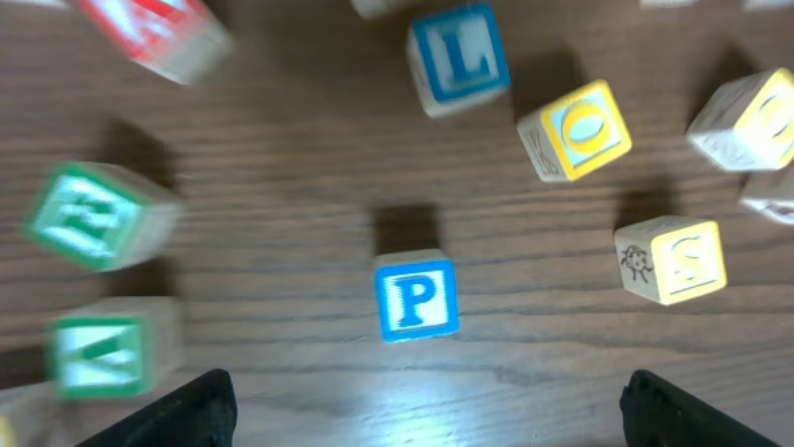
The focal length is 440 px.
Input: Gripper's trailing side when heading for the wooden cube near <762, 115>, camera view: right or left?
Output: left
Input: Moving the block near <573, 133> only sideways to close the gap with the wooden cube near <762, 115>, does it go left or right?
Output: right
